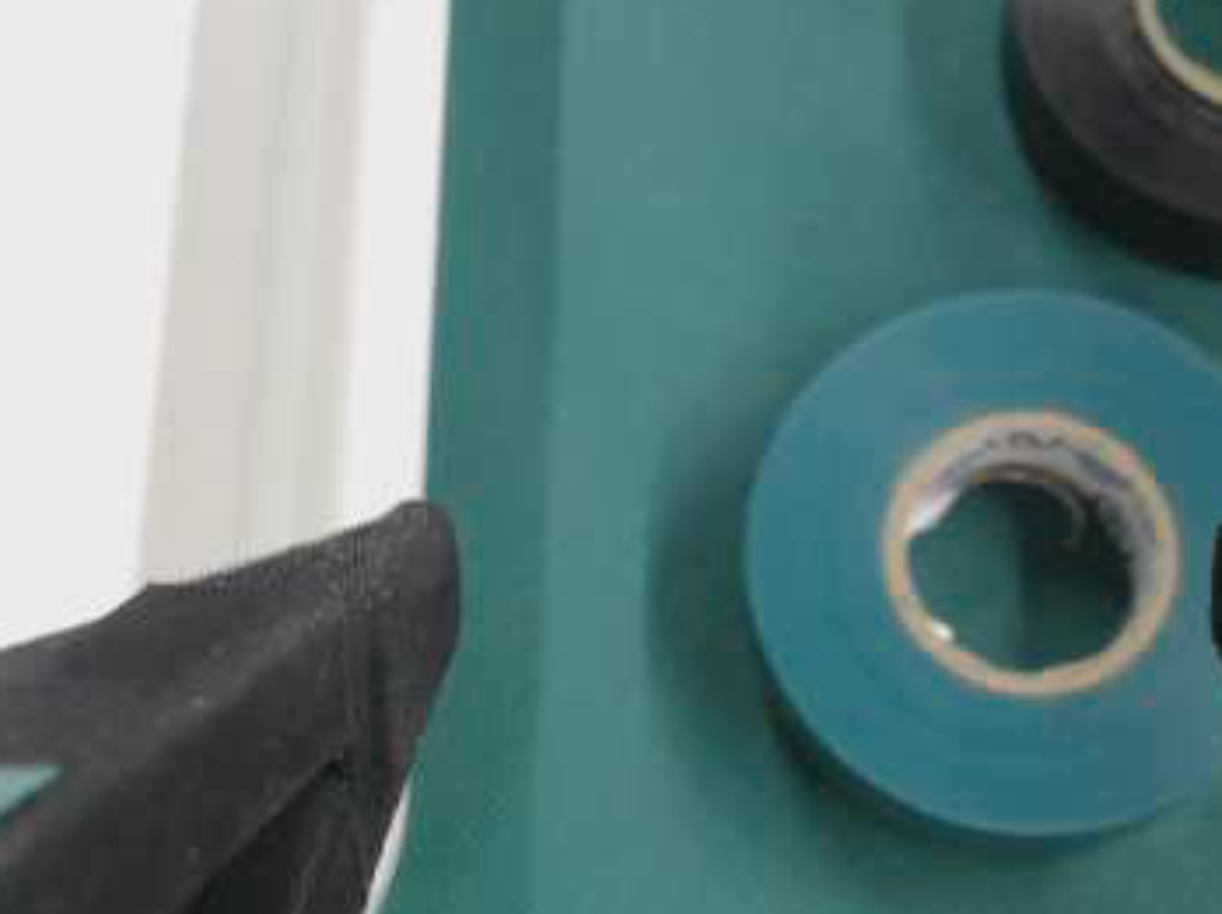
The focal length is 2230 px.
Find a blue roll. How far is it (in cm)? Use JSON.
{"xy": [1073, 397], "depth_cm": 28.7}
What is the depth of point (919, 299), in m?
0.308
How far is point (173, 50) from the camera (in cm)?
31.4
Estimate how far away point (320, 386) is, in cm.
27.0
